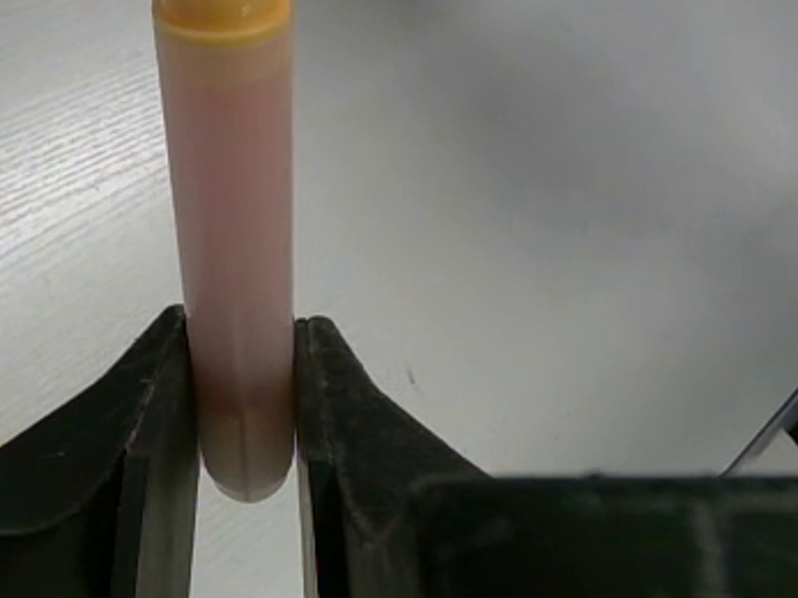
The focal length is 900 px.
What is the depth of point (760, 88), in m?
0.564
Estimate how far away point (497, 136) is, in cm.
46.7
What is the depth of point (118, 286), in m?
0.362
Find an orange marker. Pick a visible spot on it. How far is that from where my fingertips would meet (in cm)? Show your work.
Where the fingertips would meet: at (249, 329), depth ≈ 14.9 cm
Orange marker: at (224, 44), depth ≈ 8.3 cm
Ahead = object depth - fingertip depth = 8.3 - 14.9 = -6.6 cm
Right of the fingertips ≈ 0.0 cm
Down from the fingertips ≈ -3.3 cm
Distance = √(ahead² + right² + down²) = √((-6.6)² + 0.0² + (-3.3)²) = 7.4 cm
